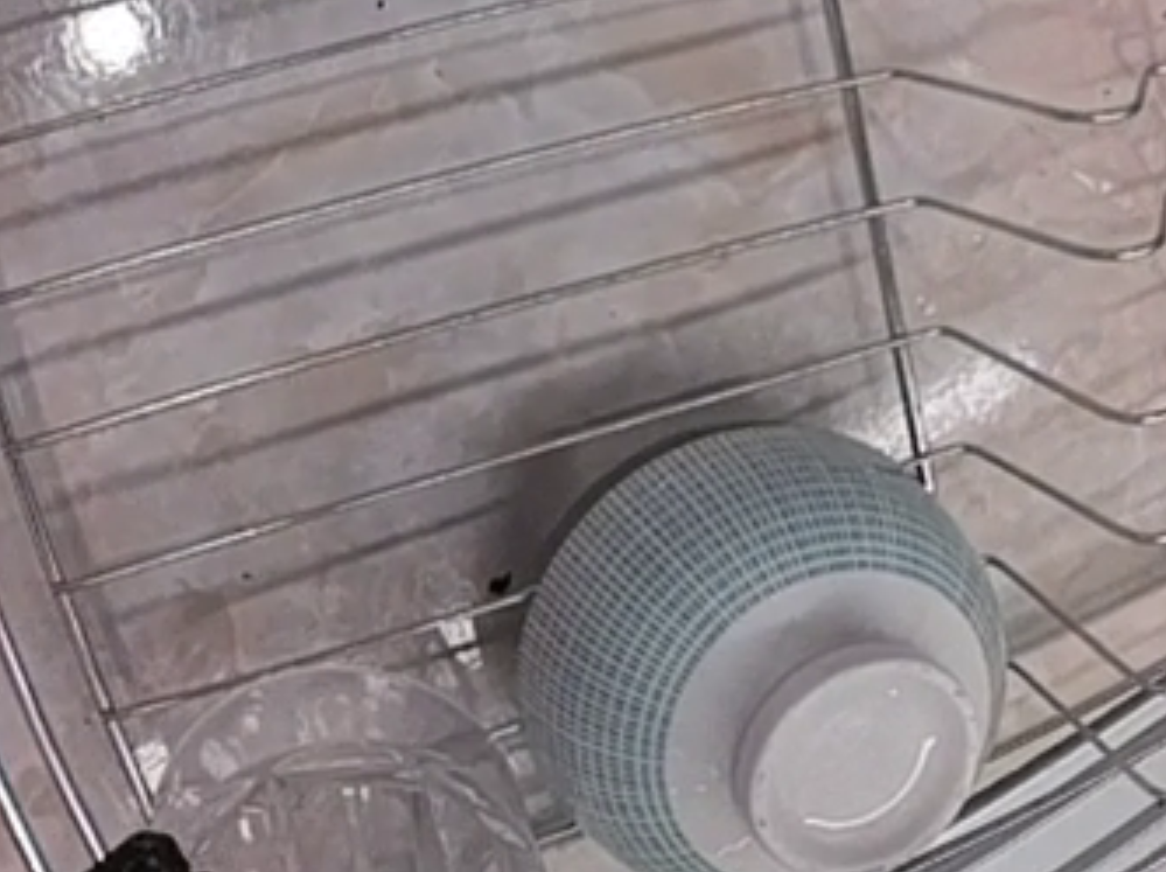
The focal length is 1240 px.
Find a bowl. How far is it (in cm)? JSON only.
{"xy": [761, 667], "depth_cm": 22.5}
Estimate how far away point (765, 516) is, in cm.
23.9
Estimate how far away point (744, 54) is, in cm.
29.2
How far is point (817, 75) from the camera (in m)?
0.299
